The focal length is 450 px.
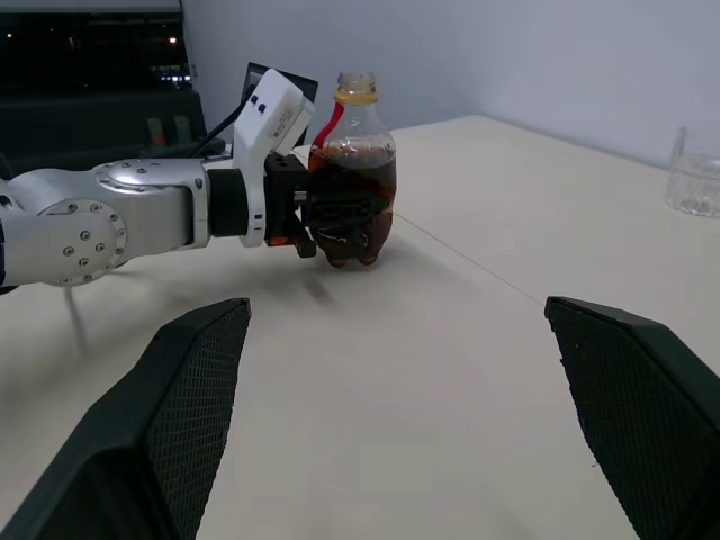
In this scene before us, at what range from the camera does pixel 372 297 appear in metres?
0.353

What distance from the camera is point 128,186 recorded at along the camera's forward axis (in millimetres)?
275

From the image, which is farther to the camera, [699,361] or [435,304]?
[435,304]

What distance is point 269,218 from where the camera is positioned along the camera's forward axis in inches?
12.92

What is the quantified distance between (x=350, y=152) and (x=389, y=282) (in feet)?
0.367

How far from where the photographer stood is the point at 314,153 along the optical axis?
0.333 meters

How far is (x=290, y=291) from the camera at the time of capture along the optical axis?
0.358 metres

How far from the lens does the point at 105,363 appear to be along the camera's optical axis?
289mm

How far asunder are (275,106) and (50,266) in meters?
0.167

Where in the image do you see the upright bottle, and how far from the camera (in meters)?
(351, 181), 0.333 meters

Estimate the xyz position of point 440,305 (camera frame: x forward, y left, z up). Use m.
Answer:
(0.346, -0.067, -0.031)

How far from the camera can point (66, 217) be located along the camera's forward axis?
0.245 metres

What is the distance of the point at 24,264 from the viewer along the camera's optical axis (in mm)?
238

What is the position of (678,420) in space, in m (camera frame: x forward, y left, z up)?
(0.063, -0.046, -0.022)

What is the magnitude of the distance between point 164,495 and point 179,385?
1.5 centimetres

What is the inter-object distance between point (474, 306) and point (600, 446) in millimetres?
267

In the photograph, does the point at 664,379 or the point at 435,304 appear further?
the point at 435,304

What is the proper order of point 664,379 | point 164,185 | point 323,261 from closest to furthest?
1. point 664,379
2. point 164,185
3. point 323,261
